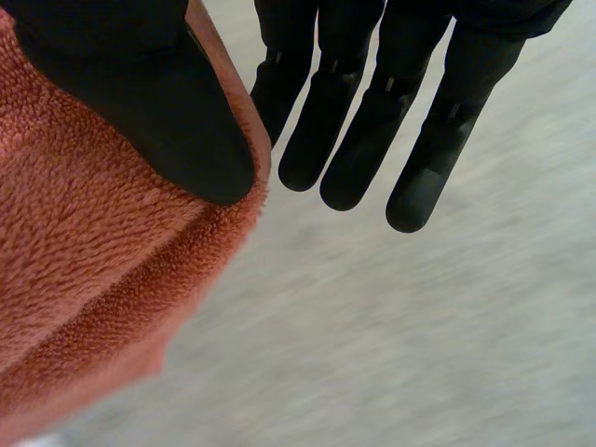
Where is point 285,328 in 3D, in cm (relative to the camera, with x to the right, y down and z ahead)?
(-1.2, 13.4, 45.5)

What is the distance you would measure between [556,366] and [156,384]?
0.489m

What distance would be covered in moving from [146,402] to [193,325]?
10.4 cm

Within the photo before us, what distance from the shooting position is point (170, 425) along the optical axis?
1.417 ft

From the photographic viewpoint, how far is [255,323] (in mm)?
457

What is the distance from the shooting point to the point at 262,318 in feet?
1.503

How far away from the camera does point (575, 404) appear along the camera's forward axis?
43.8 centimetres

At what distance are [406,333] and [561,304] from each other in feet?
0.667

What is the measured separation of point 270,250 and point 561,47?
0.525 metres

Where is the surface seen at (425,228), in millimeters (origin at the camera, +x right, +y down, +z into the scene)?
(172, 11, 483)

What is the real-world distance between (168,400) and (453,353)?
0.353 m

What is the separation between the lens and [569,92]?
20.74 inches

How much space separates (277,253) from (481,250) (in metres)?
0.267

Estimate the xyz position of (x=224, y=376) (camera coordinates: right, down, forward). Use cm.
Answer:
(-8.5, 18.9, 44.3)

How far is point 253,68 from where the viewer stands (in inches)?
20.93

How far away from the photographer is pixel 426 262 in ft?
1.553

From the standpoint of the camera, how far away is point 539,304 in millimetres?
463

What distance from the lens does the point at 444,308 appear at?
0.461 meters
